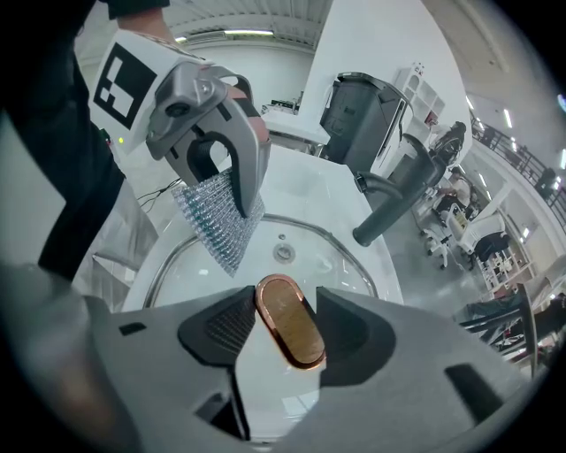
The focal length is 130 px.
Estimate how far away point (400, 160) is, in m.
1.696
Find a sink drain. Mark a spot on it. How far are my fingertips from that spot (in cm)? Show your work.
Where the fingertips would meet: at (277, 283), depth ≈ 10.7 cm
Sink drain: at (284, 252), depth ≈ 19.7 cm
Forward = object depth − fingertip depth = 19.7 − 10.7 = 9.0 cm
Right of the fingertips ≈ 0.5 cm
Down from the fingertips ≈ -0.6 cm
Distance = √(forward² + right² + down²) = √(9.0² + 0.5² + (-0.6)²) = 9.0 cm
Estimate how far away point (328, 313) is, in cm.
8.2
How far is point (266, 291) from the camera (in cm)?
10.8
